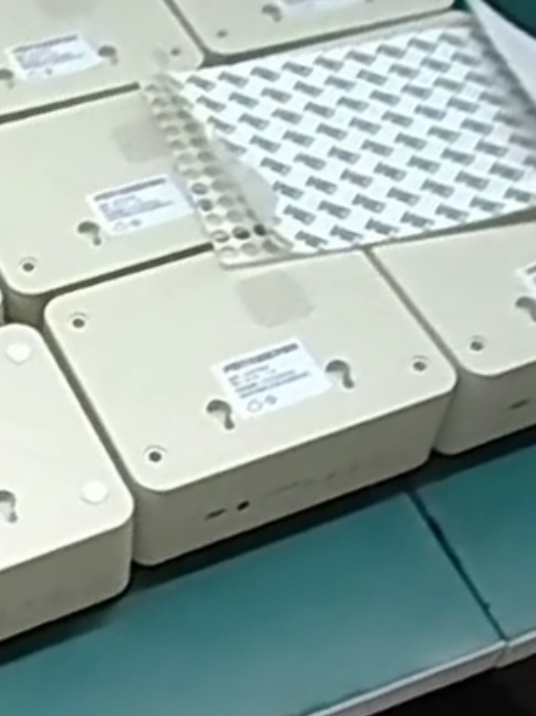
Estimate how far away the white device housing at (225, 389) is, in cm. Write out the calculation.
Endpoints: (101, 434), (415, 317)
Real span ≈ 13.8 cm
Span in pixels = √((415 - 101)² + (434 - 317)²) = 335 px
Focal length ≈ 1230 px
Distance from the camera = focal length × real span / span in pixels = 1230 × 13.8 / 335 = 50.7 cm
